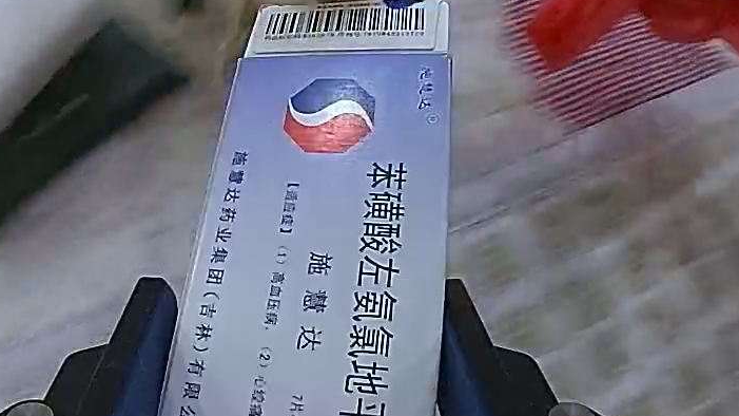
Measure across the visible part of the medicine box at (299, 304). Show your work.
Physical size ≈ 4.5 cm
Opposite edges: (184, 290), (444, 323)
Size in pixels = √((444 − 184)² + (323 − 290)²) = 262 px
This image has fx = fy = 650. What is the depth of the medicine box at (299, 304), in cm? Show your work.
Distance from the camera = focal length × physical size ÷ size in pixels = 650 × 4.5 ÷ 262 = 11.2 cm
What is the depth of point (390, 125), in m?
0.12
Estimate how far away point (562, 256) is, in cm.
20.3
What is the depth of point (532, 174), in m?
0.22
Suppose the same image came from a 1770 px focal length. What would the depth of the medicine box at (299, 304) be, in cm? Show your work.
Distance from the camera = focal length × physical size ÷ size in pixels = 1770 × 4.5 ÷ 262 = 30.4 cm
